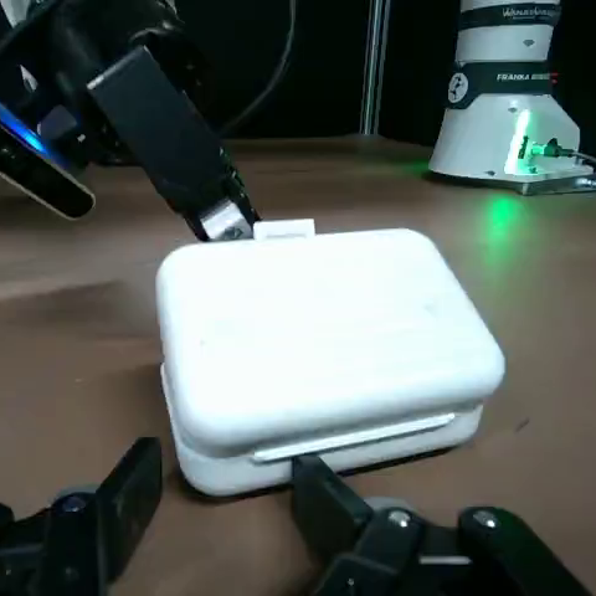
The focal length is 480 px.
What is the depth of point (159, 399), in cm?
20.5
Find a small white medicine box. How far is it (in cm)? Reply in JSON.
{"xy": [344, 348], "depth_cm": 15.0}
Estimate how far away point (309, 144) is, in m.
1.091
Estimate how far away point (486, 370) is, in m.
0.154
